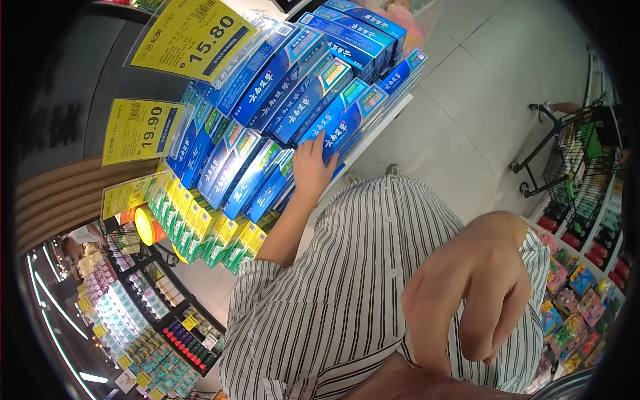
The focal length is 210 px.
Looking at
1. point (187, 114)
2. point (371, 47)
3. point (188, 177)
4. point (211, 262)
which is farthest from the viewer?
point (211, 262)

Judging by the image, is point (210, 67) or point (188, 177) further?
point (188, 177)

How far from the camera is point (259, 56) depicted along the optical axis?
0.279m

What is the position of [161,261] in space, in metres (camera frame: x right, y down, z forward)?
(-2.118, 0.667, 1.895)

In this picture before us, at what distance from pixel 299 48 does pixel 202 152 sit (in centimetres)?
30.6

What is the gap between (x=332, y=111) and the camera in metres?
0.434

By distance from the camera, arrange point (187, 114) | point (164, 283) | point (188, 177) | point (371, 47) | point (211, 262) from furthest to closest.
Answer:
1. point (164, 283)
2. point (211, 262)
3. point (188, 177)
4. point (187, 114)
5. point (371, 47)

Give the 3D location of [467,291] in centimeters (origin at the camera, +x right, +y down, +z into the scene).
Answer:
(7.9, 4.7, 8.9)

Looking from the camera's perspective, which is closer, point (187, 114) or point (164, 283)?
point (187, 114)

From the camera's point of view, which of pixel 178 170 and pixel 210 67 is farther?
pixel 178 170

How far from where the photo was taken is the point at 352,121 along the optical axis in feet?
1.317

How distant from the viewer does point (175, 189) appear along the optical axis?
442 millimetres

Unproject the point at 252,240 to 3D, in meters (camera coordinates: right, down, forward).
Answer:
(-0.216, 0.090, 0.552)

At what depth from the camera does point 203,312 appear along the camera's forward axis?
6.793ft

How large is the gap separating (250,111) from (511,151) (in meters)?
1.686

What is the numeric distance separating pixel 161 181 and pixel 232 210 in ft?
0.861

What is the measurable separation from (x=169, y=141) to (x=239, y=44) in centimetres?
28.7

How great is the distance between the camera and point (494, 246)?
0.091 m

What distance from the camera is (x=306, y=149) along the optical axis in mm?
409

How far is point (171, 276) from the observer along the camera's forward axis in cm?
201.0

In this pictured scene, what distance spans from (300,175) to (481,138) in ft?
4.572

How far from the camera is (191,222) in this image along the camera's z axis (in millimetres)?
461

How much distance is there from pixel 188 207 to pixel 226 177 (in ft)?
0.512
